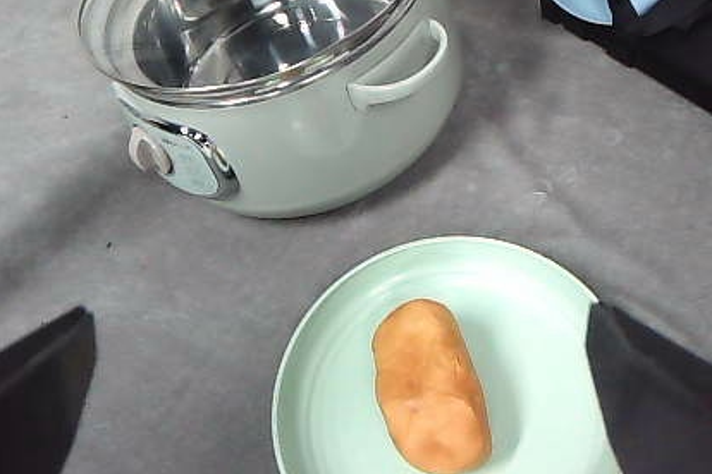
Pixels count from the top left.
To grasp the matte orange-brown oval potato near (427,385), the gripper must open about 53 mm.
